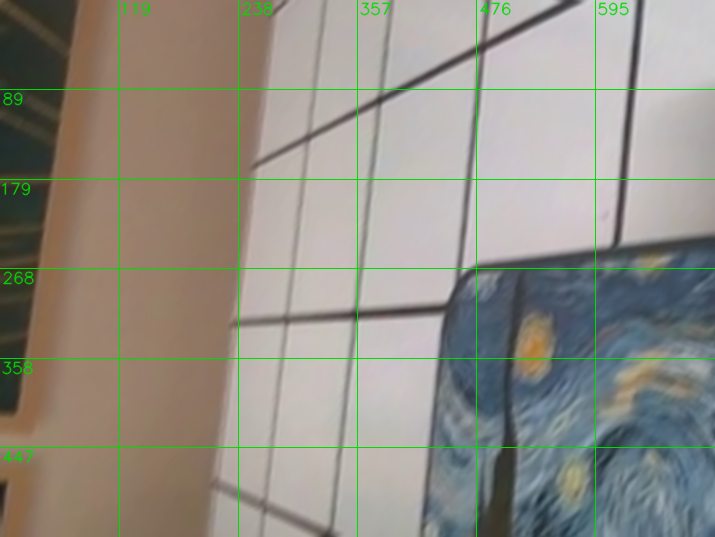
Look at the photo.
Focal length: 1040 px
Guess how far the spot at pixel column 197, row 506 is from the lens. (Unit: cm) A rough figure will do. about 72 cm
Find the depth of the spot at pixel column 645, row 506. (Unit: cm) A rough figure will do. about 15 cm
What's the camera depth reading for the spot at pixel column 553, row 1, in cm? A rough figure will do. about 35 cm
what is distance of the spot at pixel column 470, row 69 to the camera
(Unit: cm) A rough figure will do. about 40 cm
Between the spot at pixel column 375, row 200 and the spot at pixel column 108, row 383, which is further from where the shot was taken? the spot at pixel column 108, row 383
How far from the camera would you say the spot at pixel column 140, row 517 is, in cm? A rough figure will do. about 71 cm
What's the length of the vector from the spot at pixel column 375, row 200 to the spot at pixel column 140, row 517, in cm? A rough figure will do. about 35 cm
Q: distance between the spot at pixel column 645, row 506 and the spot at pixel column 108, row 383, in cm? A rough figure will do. about 60 cm
